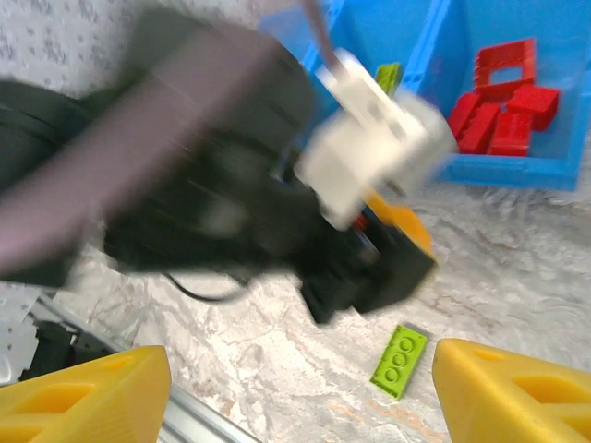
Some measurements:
To pass between the small red square plastic brick at pixel (x=536, y=101) and the green brick at pixel (x=397, y=366) without going around either, which side of the green brick at pixel (x=397, y=366) should the fingers skim past, right or left?
Answer:
right
Where would you grab the small red square plastic brick at pixel (x=536, y=101), its right or left side, to pull it out toward the nearest side edge of the image?
Answer:
right
If the robot collected items in top-down order as shown in the photo, which of the green brick at pixel (x=397, y=366) or the small red square plastic brick at pixel (x=536, y=101) would be collected earlier?
Answer:
the small red square plastic brick
